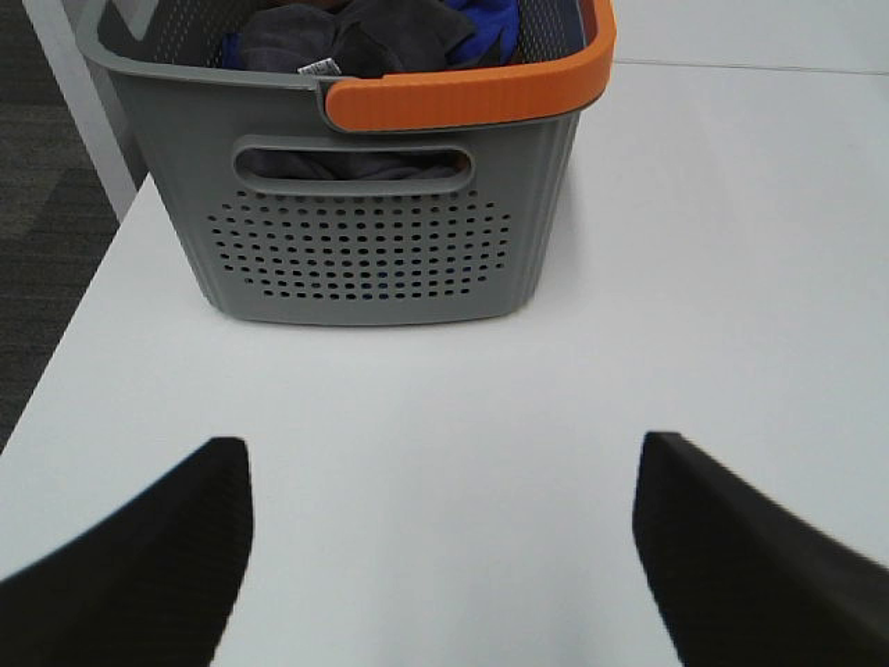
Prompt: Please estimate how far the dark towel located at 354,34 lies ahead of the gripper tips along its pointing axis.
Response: Estimated 430 mm.

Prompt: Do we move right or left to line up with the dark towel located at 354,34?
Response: Pretty sure it's left.

